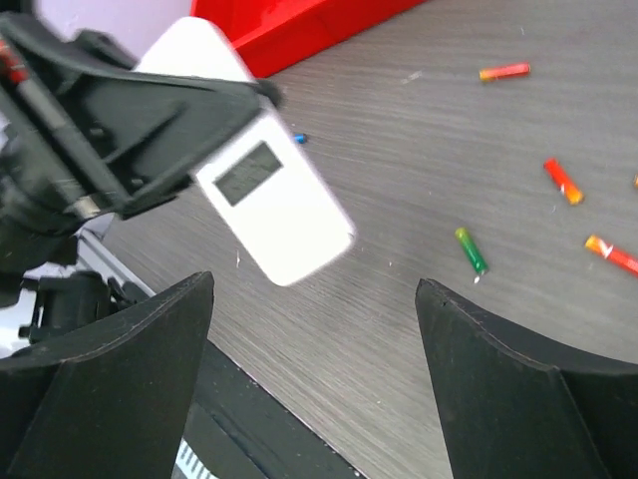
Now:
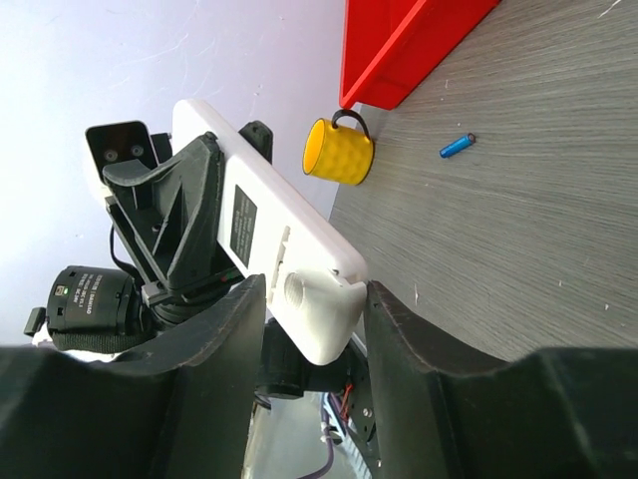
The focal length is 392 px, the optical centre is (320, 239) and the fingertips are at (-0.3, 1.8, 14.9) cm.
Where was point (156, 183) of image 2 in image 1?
[97, 82]
